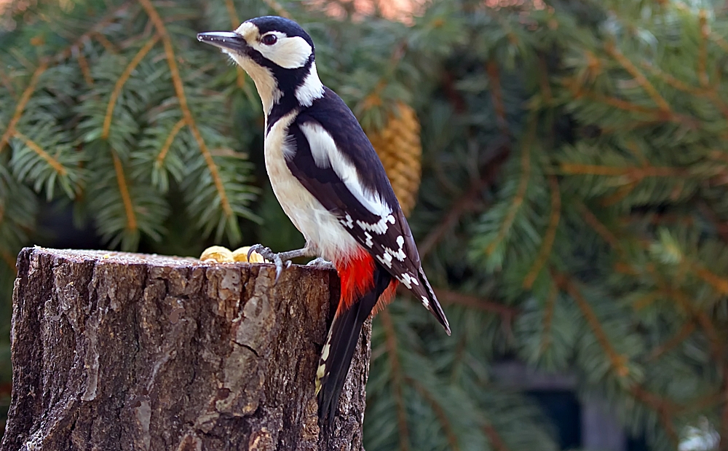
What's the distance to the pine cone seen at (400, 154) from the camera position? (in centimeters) 68.8 centimeters or so.
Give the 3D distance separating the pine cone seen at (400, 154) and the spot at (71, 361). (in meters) roughly 0.268 meters
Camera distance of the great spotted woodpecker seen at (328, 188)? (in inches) The depth is 21.1 inches.
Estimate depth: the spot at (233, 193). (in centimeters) I'd say 62.5 centimeters.
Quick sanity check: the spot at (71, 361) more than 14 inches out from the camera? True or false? true
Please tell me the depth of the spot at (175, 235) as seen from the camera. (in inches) Looks like 28.2 inches.
